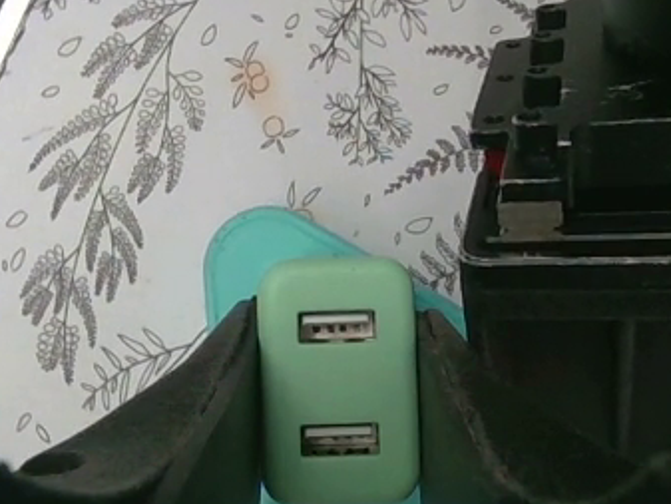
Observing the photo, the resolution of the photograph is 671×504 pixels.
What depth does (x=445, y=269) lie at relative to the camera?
22.0 cm

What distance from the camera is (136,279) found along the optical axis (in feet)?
0.676

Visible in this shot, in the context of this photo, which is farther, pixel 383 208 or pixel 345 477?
pixel 383 208

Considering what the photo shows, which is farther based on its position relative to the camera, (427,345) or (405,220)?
(405,220)

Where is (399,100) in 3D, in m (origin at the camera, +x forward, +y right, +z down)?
(0.222, 0.018, -0.043)

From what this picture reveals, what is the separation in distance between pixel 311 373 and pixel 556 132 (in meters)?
0.053

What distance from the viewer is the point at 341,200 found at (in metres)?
0.217

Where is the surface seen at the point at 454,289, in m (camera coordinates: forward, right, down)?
(0.220, 0.034, 0.011)

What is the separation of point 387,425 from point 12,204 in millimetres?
126

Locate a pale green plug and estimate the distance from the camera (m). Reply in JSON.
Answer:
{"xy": [339, 383], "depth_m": 0.126}

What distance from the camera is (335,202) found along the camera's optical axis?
217 mm

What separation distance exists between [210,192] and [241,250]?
0.032 meters

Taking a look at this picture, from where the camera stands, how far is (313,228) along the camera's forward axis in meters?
0.187

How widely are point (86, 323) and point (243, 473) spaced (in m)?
0.121

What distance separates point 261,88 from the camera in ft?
0.708

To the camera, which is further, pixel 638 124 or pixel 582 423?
pixel 582 423

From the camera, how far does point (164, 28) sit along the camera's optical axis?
213 mm

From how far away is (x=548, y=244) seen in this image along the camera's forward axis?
11.3cm
